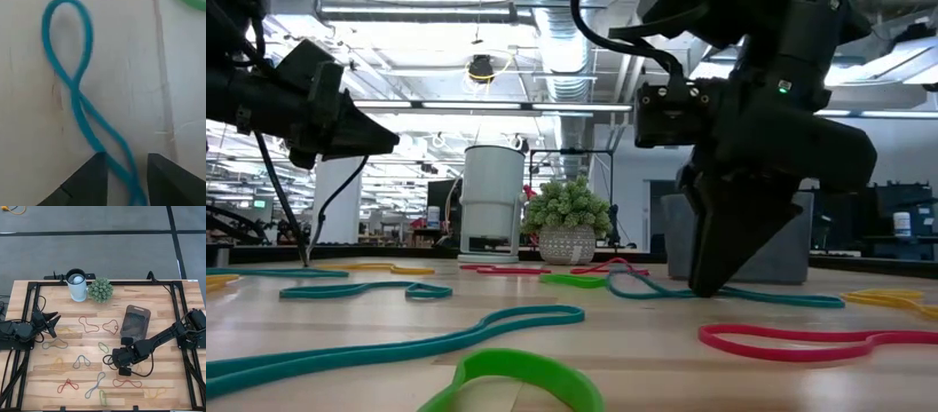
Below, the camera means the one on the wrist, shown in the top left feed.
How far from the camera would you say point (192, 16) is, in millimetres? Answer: 114 millimetres
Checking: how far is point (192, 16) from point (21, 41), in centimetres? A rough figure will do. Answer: 7 centimetres
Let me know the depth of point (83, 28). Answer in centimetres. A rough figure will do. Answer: 11 centimetres
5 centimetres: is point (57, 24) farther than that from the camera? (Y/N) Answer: Y
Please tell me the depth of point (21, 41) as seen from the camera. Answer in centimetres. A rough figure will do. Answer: 11 centimetres
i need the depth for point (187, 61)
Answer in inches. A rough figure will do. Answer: 4 inches
